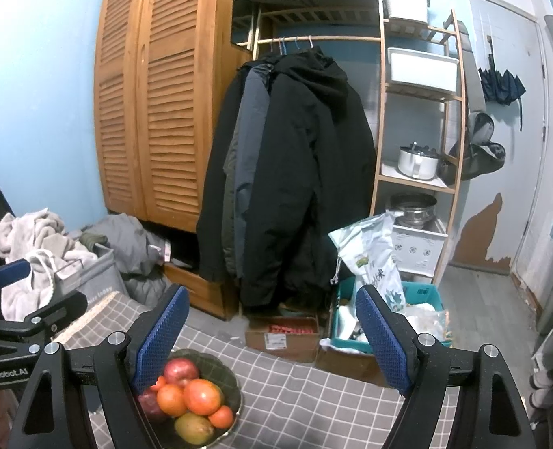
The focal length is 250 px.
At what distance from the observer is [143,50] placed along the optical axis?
0.690 meters

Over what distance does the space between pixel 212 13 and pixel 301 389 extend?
40.42 inches

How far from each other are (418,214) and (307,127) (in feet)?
1.716

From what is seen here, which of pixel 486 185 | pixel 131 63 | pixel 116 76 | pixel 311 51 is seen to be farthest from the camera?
pixel 486 185

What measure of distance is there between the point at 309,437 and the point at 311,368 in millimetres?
156

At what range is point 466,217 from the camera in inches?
51.66

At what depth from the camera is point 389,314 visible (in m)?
0.088

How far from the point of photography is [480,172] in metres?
0.655

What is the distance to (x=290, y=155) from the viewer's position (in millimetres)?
623

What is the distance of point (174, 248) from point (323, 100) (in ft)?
3.064

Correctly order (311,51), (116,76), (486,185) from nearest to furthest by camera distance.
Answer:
(311,51) → (116,76) → (486,185)

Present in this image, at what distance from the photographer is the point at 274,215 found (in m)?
0.635

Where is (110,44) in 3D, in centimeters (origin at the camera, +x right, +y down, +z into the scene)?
(-76.2, -82.9, 73.1)

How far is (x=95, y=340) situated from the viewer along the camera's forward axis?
0.474 m

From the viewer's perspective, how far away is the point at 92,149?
991 mm

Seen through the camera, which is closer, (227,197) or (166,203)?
(227,197)

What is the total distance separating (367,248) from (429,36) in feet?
2.802

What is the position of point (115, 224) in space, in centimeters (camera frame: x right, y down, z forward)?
(-66.0, 0.1, 87.5)

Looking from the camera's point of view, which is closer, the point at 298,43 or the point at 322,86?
the point at 322,86

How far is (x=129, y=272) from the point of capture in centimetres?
85.7

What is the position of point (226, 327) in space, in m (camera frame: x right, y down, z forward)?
(-0.218, 0.454, 1.027)

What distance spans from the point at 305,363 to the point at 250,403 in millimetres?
498

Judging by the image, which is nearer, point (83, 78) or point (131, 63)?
point (131, 63)
